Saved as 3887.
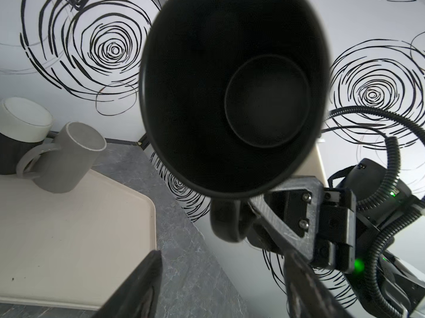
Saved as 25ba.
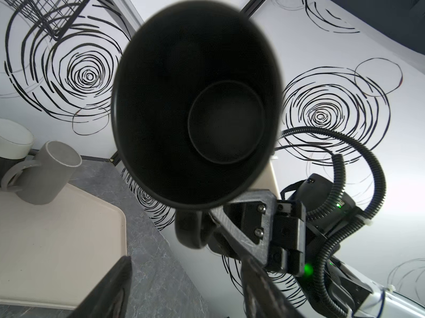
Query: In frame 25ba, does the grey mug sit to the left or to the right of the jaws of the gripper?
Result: Left
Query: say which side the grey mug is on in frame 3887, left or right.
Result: Left
